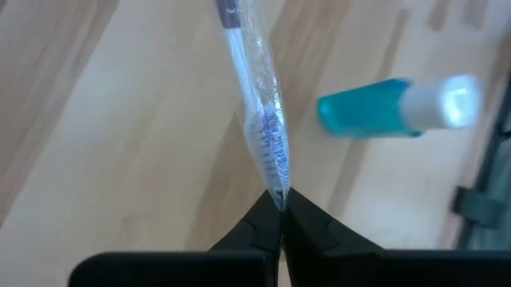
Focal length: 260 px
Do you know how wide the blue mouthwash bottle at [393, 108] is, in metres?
Around 0.028 m.
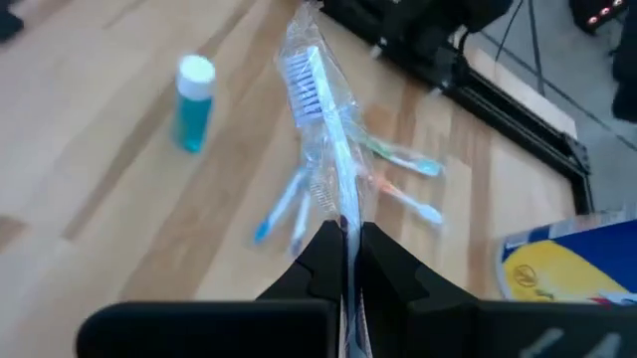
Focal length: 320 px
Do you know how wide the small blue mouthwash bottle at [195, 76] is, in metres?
Around 0.025 m.
